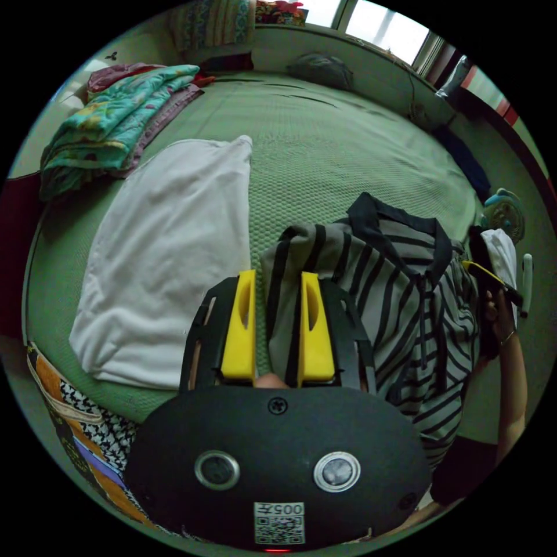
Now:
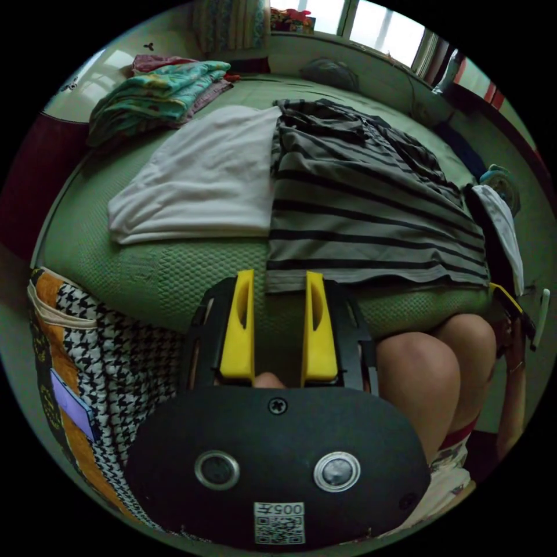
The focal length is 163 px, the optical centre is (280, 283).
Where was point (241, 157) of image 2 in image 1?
[183, 274]
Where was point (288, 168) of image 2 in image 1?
hidden
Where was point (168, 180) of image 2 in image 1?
[112, 306]
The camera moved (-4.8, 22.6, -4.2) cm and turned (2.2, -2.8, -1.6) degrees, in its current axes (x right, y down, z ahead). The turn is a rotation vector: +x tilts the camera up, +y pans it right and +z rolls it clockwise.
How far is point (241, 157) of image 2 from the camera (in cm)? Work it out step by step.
Match in image 1: (183, 274)
Lens distortion: too large to triangulate
Depth ≈ 24.6 cm
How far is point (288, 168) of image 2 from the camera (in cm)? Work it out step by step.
Match in image 1: hidden, so can't triangulate
Depth ≈ 20.9 cm
